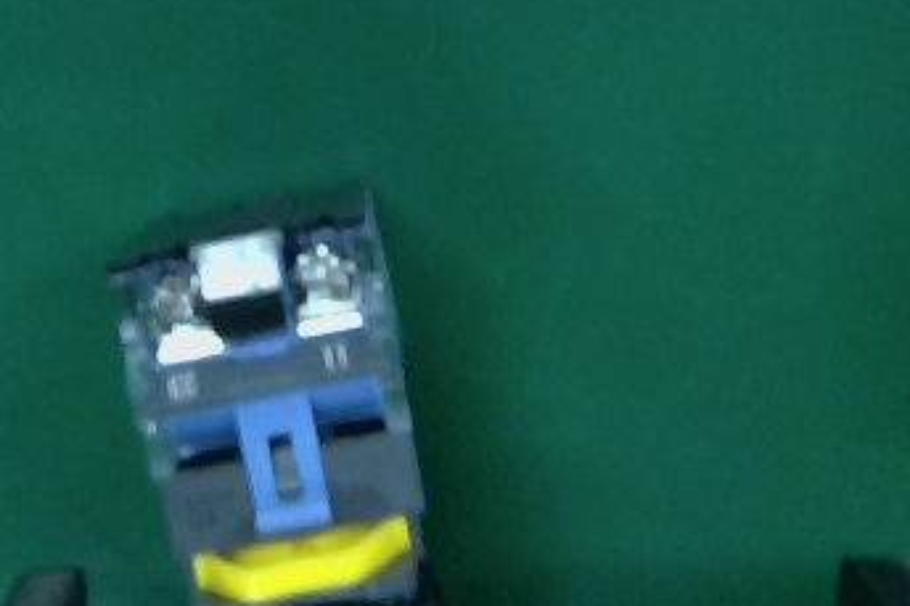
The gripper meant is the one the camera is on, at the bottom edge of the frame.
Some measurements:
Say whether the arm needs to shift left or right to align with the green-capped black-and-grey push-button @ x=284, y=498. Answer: left
